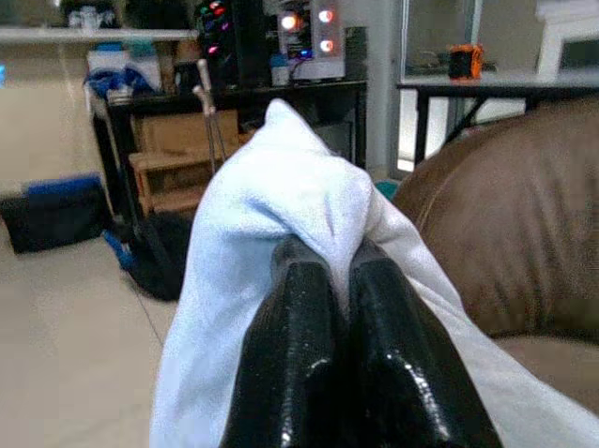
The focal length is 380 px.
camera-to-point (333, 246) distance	81 mm
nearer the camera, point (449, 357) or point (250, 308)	Point (449, 357)
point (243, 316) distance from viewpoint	109 mm
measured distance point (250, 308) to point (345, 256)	40 mm
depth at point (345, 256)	80 mm
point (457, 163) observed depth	531 mm
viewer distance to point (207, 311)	117 mm
